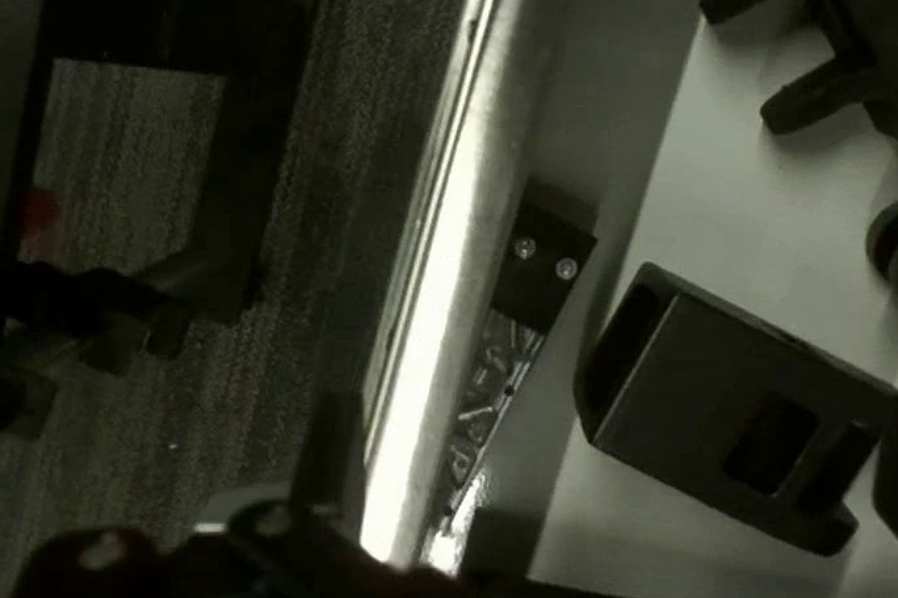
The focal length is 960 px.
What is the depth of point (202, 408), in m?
1.156
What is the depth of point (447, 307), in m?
0.198
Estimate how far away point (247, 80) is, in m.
0.993
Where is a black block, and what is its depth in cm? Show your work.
Pixel: (722, 407)
Endpoints: (598, 342), (855, 474)
Apparent size = sqrt((855 - 598)^2 + (474 - 342)^2) = 289 px
Physical size ≈ 7.1 cm
Depth = focal length * physical size / apparent size = 960 * 7.1 / 289 = 23.6 cm
